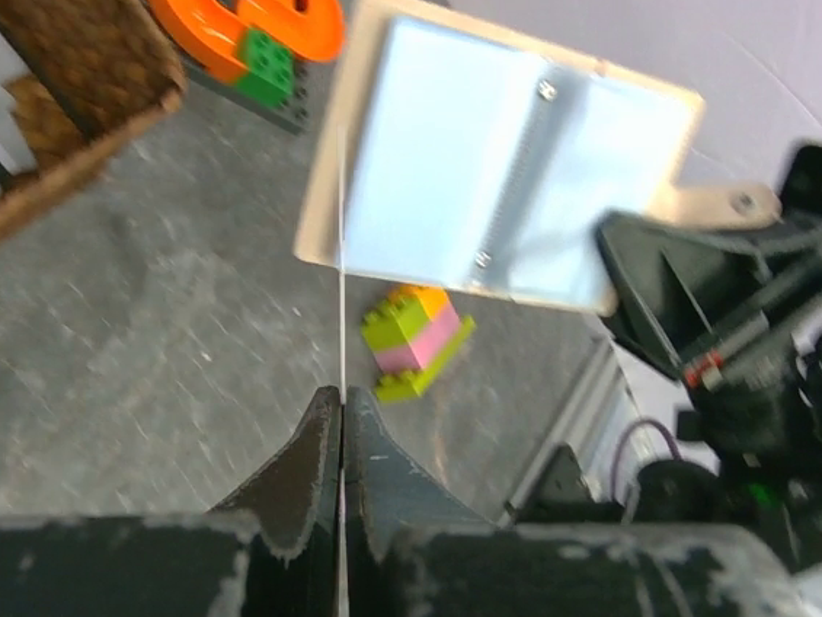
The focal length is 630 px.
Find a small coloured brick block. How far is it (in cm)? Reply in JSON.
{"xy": [266, 85], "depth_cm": 36.3}
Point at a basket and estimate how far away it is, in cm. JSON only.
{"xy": [104, 85], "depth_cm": 27.0}
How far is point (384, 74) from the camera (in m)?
0.220
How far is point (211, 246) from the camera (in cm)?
33.9
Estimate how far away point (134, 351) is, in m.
0.291
